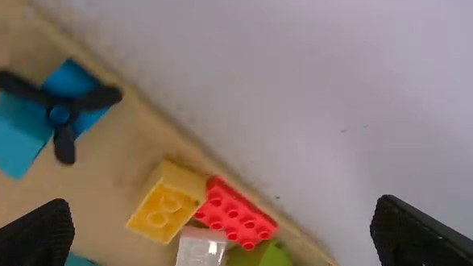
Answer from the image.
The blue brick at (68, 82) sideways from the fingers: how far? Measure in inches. Left 3.0 in
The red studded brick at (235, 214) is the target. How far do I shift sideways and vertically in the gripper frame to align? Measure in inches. Right 0.3 in, then down 3.6 in
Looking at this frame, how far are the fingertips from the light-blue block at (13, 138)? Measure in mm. Roughly 120 mm
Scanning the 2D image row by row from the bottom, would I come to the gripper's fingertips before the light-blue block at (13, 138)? Yes
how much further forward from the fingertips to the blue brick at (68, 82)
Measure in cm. Roughly 7.4 cm
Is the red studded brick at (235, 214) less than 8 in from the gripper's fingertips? Yes
